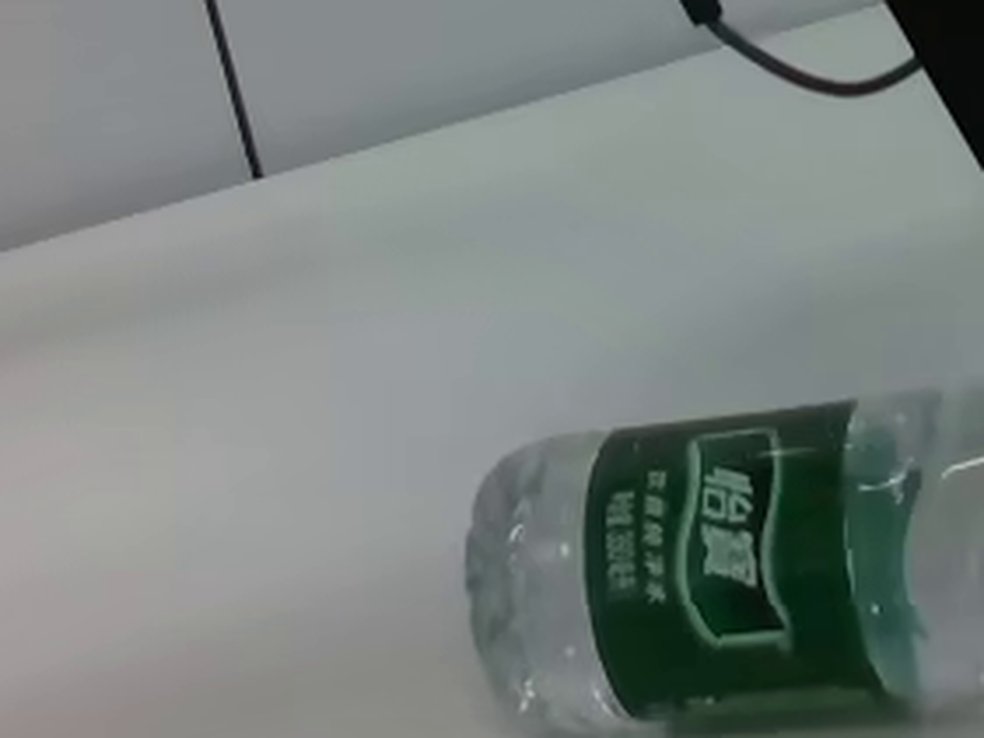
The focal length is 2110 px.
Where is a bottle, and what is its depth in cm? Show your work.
Pixel: (912, 554)
Opposite edges: (840, 407), (870, 709)
Span in the image = √((870 - 840)² + (709 - 407)²) = 303 px
Physical span ≈ 5.9 cm
Depth = focal length · physical span / span in the image = 2110 · 5.9 / 303 = 41.1 cm
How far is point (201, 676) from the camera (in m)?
0.49
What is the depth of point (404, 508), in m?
0.56
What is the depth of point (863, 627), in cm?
40.5
